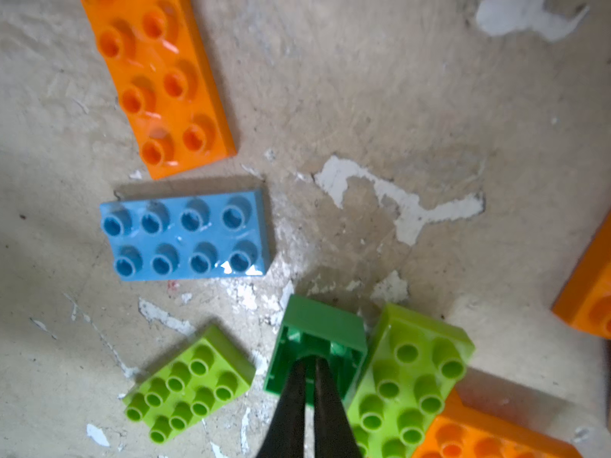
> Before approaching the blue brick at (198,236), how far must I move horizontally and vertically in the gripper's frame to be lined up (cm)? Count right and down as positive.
(-4.3, -4.1)
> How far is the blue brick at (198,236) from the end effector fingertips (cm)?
6.4
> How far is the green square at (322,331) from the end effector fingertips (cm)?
1.7
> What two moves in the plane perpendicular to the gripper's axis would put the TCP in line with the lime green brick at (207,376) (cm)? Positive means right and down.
(-4.7, 2.2)
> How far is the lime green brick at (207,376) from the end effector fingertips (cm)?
5.4
